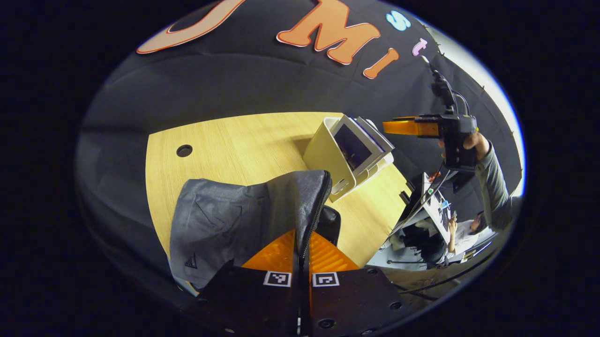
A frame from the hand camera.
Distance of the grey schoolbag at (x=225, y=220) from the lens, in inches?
11.6 in
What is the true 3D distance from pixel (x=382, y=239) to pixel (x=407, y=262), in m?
1.583 m
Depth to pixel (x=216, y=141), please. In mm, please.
447 mm
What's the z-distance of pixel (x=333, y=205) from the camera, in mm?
482 mm
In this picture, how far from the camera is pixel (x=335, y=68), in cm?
48.7 cm
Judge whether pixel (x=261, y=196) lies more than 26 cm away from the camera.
yes
